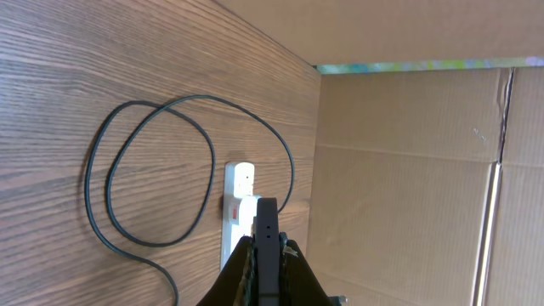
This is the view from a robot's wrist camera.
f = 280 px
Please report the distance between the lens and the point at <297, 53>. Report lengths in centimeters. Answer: Estimated at 66.4 centimeters.
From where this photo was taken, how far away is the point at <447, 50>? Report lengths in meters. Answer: Roughly 0.552 meters.
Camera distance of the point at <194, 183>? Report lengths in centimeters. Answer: Looks like 43.1 centimeters.
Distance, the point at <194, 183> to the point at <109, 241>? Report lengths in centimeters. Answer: Best guess: 15.0 centimeters.
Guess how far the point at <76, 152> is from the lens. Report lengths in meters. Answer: Estimated at 0.284 meters.
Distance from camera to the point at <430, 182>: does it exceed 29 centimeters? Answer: yes
